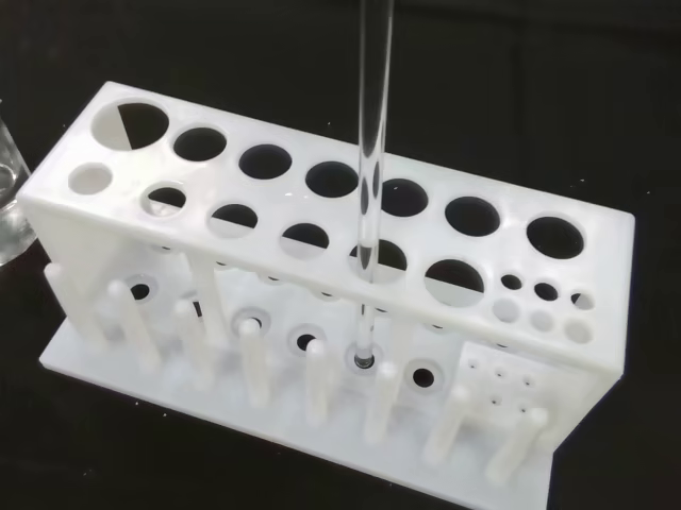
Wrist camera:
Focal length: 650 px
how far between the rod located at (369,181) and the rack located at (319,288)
In the real scene, the rod located at (369,181) and the rack located at (319,288) are separated by 4.7 cm, point to point.
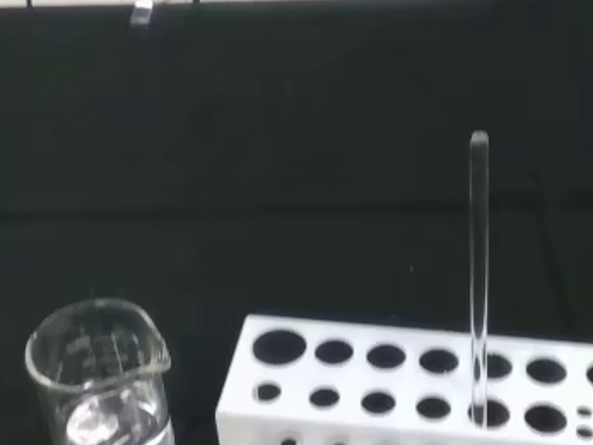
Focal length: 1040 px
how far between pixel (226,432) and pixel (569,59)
In the real scene, pixel (226,432) and pixel (569,59) are separated by 55.3 cm, point to point.
